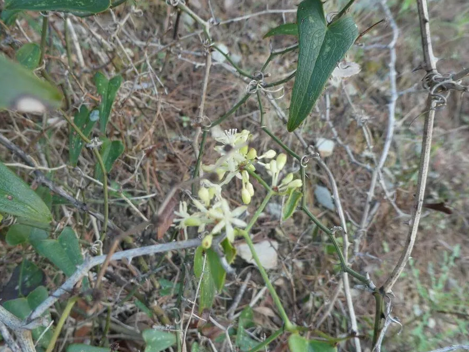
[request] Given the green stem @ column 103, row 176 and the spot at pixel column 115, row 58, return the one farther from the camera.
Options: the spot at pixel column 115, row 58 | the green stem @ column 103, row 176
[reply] the spot at pixel column 115, row 58
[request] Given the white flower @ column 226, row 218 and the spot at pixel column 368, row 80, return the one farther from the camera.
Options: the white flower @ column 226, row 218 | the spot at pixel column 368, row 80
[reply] the spot at pixel column 368, row 80
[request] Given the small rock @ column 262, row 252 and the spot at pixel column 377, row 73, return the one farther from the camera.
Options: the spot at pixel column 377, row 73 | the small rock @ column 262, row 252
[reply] the spot at pixel column 377, row 73
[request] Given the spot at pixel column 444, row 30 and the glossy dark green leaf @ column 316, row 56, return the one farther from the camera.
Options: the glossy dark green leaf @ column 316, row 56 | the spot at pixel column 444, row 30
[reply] the spot at pixel column 444, row 30
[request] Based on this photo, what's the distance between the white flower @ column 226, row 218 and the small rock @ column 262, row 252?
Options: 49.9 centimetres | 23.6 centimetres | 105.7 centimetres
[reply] 23.6 centimetres
